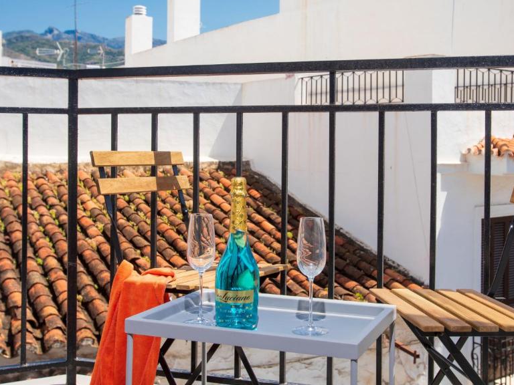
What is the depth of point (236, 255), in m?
1.274
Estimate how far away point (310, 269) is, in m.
1.339
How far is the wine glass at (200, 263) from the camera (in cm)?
138.0
